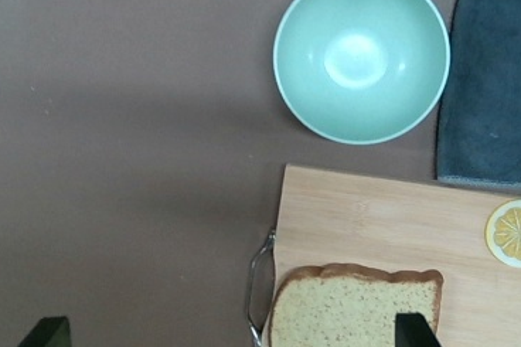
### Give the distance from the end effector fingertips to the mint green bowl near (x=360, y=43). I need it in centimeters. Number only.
33.0

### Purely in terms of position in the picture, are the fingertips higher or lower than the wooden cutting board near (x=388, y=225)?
lower

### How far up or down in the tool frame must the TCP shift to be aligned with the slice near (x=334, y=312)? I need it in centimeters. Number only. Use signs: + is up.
-13.8

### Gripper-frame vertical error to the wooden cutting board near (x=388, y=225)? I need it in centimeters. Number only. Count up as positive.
-6.5

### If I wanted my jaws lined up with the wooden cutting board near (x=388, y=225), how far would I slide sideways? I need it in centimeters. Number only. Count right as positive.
+11.5

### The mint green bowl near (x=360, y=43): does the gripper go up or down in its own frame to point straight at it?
up

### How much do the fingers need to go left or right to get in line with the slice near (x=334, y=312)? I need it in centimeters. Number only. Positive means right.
+6.9

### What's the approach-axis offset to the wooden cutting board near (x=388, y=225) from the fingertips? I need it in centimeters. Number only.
30.2

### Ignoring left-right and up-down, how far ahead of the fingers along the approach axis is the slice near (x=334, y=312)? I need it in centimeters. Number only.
29.1

